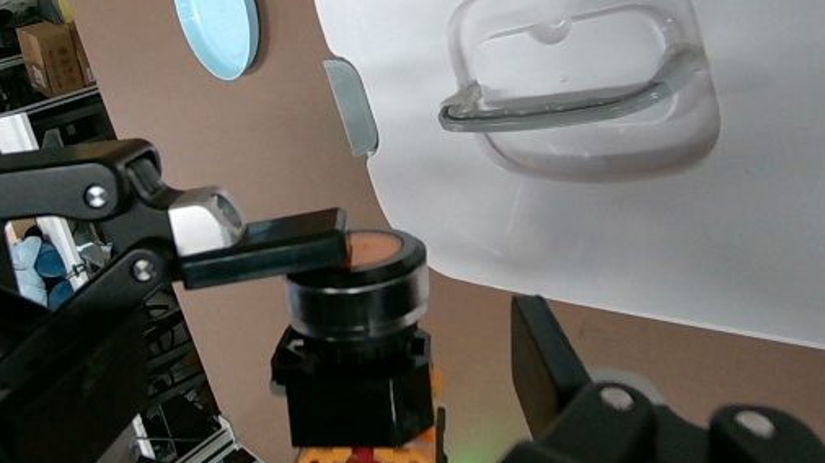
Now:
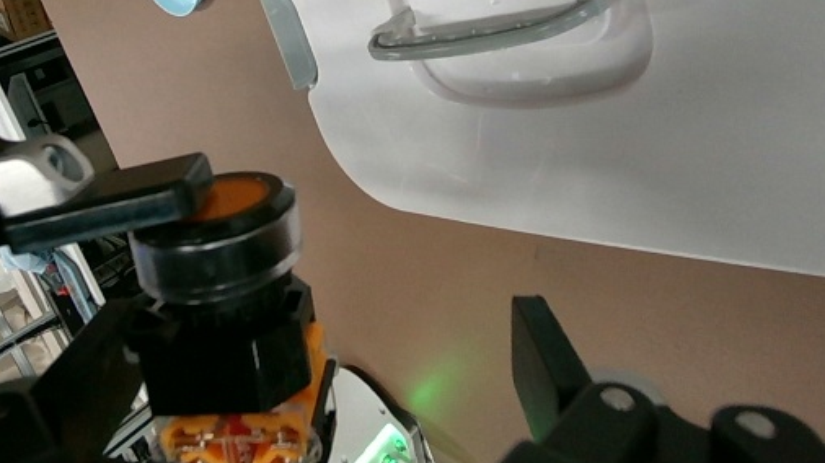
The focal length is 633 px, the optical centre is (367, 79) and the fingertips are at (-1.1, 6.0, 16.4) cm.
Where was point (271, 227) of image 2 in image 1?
[406, 279]
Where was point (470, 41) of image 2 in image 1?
[541, 117]
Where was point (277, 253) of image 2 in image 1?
[410, 303]
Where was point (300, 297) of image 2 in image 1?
[424, 344]
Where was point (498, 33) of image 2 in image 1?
[570, 110]
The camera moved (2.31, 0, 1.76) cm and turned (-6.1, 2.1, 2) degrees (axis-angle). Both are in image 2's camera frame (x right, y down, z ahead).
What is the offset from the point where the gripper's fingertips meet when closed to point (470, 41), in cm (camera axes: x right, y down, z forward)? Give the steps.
In image 1: (541, 117)
Lens distortion: small
With the camera's turn undone = (541, 117) rotated by (6.1, -2.1, -2) degrees = (516, 44)
Disparity in x = 516 - 470 = 46 px
Pixels from centre = 516 - 367 = 149 px
Depth = (focal length · move right - pixels from centre · move ahead) / disparity = (633 · 2.31 - 149 · 1.76) / 46 = (1462.23 - 262.24) / 46 = 1199.99 / 46 = 26.1 cm
Right of the camera = (x - centre x) · depth / focal length = (470 - 367) · 26.1 / 633 = 4.2 cm
Down from the camera = (y - centre y) · depth / focal length = (41 - 79) · 26.1 / 633 = -1.6 cm
From the fingertips = (right, down, depth) - fingertips = (4.2, -1.6, 26.1) - (-1.1, 6.0, 16.4) = (5.3, -7.6, 9.7) cm
Between the fingers? no
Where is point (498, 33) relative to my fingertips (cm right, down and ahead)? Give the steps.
In image 1: (570, 110)
Lens distortion: small
With the camera's turn undone = (570, 110) rotated by (6.1, -2.1, -2) degrees = (545, 36)
Disparity in x = 545 - 498 = 47 px
Pixels from centre = 545 - 367 = 178 px
Depth = (focal length · move right - pixels from centre · move ahead) / disparity = (633 · 2.31 - 178 · 1.76) / 47 = (1462.23 - 313.28) / 47 = 1148.95 / 47 = 24.4 cm
Right of the camera = (x - centre x) · depth / focal length = (498 - 367) · 24.4 / 633 = 5.0 cm
Down from the camera = (y - centre y) · depth / focal length = (33 - 79) · 24.4 / 633 = -1.8 cm
From the fingertips = (right, down, depth) - fingertips = (5.0, -1.8, 24.4) - (-1.1, 6.0, 16.4) = (6.1, -7.8, 8.0) cm
Between the fingers? no
